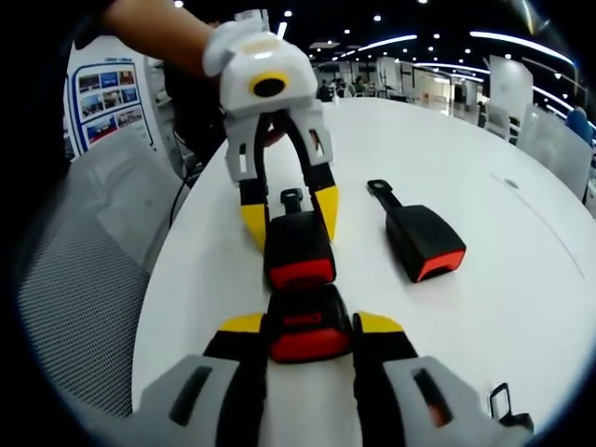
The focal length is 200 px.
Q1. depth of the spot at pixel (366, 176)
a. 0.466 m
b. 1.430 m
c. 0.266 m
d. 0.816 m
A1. c

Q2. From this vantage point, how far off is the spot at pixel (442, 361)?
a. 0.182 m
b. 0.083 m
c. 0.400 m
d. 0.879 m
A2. b

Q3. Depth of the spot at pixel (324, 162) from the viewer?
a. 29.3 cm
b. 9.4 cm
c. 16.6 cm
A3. c

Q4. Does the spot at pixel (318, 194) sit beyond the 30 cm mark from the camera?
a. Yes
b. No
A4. b

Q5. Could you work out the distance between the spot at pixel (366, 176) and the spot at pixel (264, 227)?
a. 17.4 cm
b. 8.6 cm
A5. a

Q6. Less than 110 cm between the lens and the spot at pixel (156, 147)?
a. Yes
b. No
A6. b

